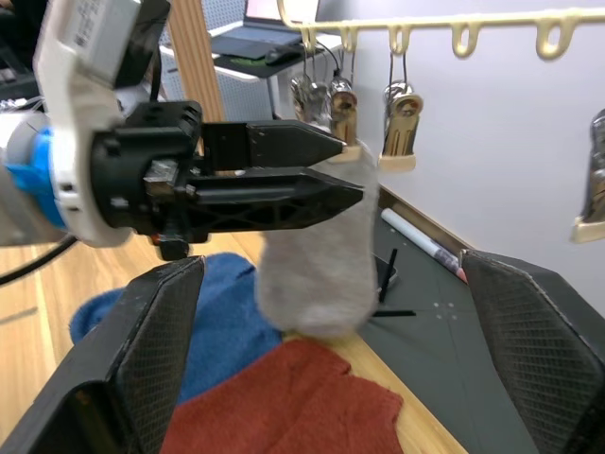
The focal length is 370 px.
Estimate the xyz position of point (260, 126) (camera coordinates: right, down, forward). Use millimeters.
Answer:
(-22, -51, 187)

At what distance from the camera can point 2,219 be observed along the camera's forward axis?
0.158 m

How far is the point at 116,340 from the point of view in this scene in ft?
0.206

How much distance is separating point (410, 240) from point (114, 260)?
104.0 cm

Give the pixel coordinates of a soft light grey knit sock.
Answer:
(317,256)

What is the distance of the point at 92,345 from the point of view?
2.46 inches

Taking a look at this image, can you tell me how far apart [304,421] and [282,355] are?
0.194ft

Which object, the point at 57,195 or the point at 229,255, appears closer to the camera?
the point at 57,195

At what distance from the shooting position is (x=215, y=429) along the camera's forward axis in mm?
284

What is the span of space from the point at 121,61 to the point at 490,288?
151mm

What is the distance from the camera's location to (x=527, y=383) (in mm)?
75

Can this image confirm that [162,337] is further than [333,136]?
No

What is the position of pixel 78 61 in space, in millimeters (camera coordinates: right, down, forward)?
(-82, -60, 132)

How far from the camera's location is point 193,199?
145 millimetres

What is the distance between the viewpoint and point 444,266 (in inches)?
46.95

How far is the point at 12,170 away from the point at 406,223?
122.8 cm

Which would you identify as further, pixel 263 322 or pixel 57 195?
pixel 263 322

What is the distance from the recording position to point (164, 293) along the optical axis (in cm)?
7.6
